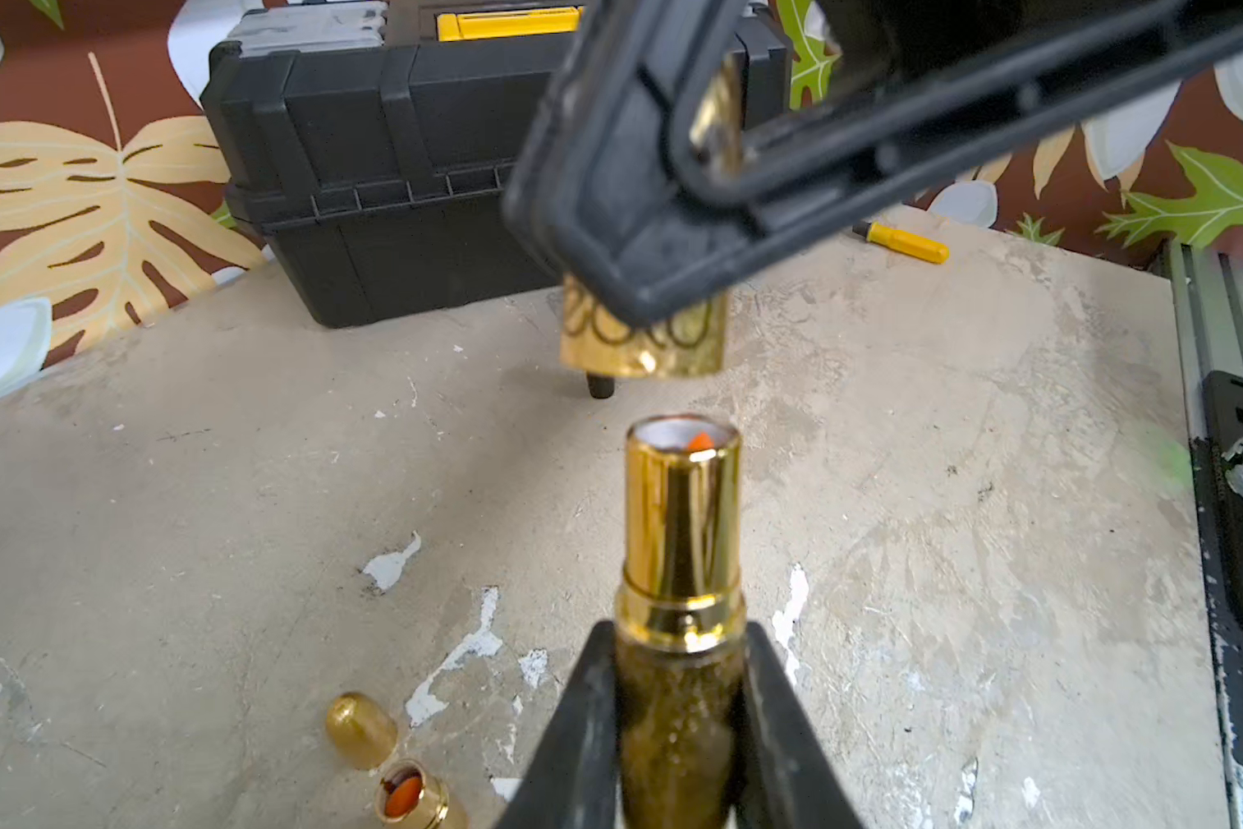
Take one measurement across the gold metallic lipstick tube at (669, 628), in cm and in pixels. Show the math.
Real size ≈ 1.8 cm
Edges: (616, 628), (745, 628)
Size in the image = 745 − 616 = 129 px
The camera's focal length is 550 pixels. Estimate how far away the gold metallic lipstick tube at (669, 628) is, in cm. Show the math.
Distance from the camera = focal length × real size ÷ size in the image = 550 × 1.8 ÷ 129 = 7.7 cm
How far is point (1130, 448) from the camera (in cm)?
36.5
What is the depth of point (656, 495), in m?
0.07
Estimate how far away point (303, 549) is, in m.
0.30
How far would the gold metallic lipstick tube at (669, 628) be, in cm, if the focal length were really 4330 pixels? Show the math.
Distance from the camera = focal length × real size ÷ size in the image = 4330 × 1.8 ÷ 129 = 60.4 cm
